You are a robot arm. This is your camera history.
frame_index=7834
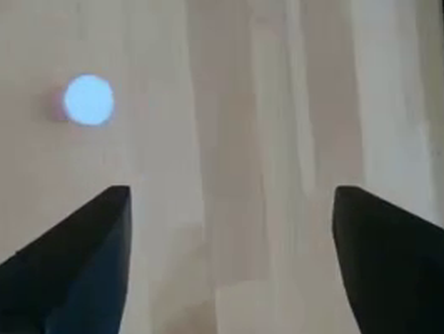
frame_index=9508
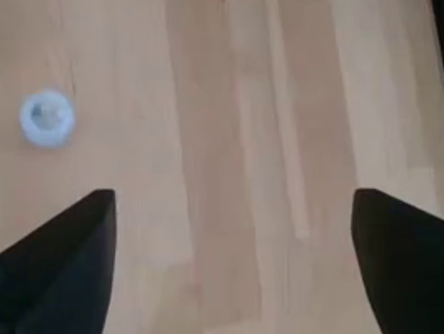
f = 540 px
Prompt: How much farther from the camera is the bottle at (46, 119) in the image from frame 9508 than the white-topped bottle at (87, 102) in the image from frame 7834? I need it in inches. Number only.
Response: 3.8

